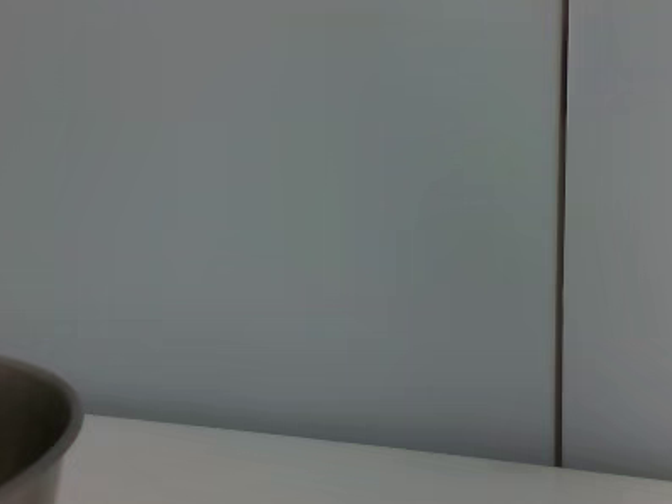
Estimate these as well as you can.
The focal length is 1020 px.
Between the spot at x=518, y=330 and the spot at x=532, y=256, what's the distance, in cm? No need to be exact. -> 4
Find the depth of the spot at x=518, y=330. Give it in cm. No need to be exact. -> 49
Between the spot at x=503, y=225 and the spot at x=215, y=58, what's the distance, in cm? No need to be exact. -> 17
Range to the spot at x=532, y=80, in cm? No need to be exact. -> 47
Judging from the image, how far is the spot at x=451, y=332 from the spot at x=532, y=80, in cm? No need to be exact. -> 13
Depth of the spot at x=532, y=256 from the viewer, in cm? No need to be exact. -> 49
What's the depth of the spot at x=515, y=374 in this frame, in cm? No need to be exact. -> 50
